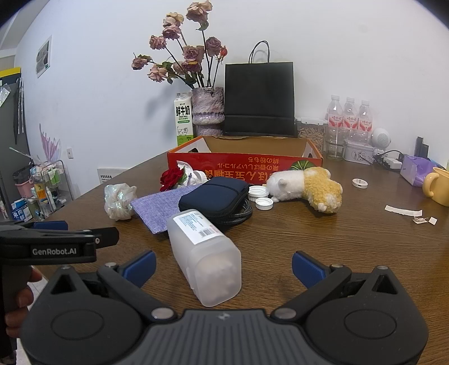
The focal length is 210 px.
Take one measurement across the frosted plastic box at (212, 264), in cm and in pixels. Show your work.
Actual size ≈ 10.2 cm
Opposite edges: (184, 211), (230, 299)
Apparent size = √((230 - 184)² + (299 - 211)²) = 99 px
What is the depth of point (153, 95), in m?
0.917
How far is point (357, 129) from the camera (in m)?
0.634
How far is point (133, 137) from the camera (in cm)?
106.8
